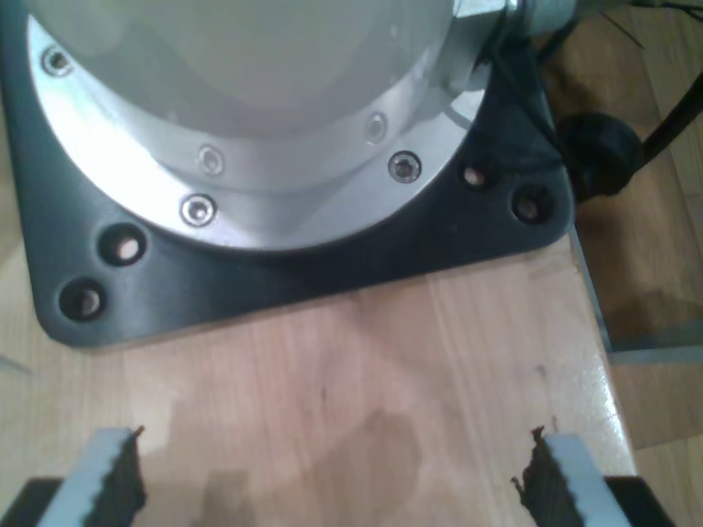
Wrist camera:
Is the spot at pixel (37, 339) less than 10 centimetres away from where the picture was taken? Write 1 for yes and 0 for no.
0
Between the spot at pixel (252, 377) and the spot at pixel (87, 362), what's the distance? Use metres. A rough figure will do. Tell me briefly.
distance from the spot at pixel (252, 377) to the spot at pixel (87, 362) is roughly 0.04 metres
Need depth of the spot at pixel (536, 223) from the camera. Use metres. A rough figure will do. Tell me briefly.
The spot at pixel (536, 223) lies at roughly 0.19 metres from the camera.
